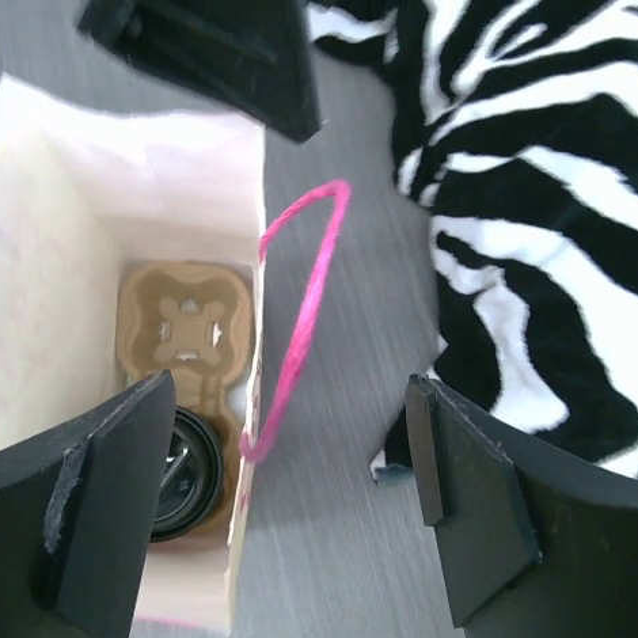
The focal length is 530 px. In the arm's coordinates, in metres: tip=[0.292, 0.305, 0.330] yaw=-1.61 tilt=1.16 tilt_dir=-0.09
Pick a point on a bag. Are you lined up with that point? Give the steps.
Bag: at (80, 196)
Where the gripper would land if it went straight down: (254, 448)
Offset right in the picture ≈ -0.110 m
Offset up in the picture ≈ 0.134 m
Picture right, in the arm's axes = (cos(yaw), sin(yaw)) = (cos(-1.61), sin(-1.61)) = (-0.039, -0.999)
Picture up, in the arm's axes = (-sin(yaw), cos(yaw)) = (0.999, -0.039)
Move = offset right × picture right + offset up × picture up = -0.110 × (-0.039, -0.999) + 0.134 × (0.999, -0.039) = (0.138, 0.105) m
Target = tip + move = (0.292, 0.305) + (0.138, 0.105) = (0.430, 0.410) m
Distance to move = √(0.138² + 0.105²) = 0.173 m
Lined up (within 0.02 m)? 0.173 ≥ 0.02, so no
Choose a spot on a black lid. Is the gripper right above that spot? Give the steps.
Black lid: at (238, 53)
Where the gripper would land if it went straight down: (254, 448)
Offset right in the picture ≈ -0.019 m
Offset up in the picture ≈ 0.106 m
Picture right, in the arm's axes = (cos(yaw), sin(yaw)) = (cos(-1.61), sin(-1.61)) = (-0.039, -0.999)
Picture up, in the arm's axes = (-sin(yaw), cos(yaw)) = (0.999, -0.039)
Move = offset right × picture right + offset up × picture up = -0.019 × (-0.039, -0.999) + 0.106 × (0.999, -0.039) = (0.107, 0.015) m
Target = tip + move = (0.292, 0.305) + (0.107, 0.015) = (0.399, 0.320) m
Distance to move = √(0.107² + 0.015²) = 0.108 m
Lined up (within 0.02 m)? 0.108 ≥ 0.02, so no
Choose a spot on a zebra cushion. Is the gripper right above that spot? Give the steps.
Zebra cushion: at (564, 136)
Where the gripper would land if it went straight down: (254, 448)
Offset right in the picture ≈ 0.206 m
Offset up in the picture ≈ 0.207 m
Picture right, in the arm's axes = (cos(yaw), sin(yaw)) = (cos(-1.61), sin(-1.61)) = (-0.039, -0.999)
Picture up, in the arm's axes = (-sin(yaw), cos(yaw)) = (0.999, -0.039)
Move = offset right × picture right + offset up × picture up = 0.206 × (-0.039, -0.999) + 0.207 × (0.999, -0.039) = (0.199, -0.214) m
Target = tip + move = (0.292, 0.305) + (0.199, -0.214) = (0.491, 0.091) m
Distance to move = √(0.199² + (-0.214)²) = 0.292 m
Lined up (within 0.02 m)? 0.292 ≥ 0.02, so no
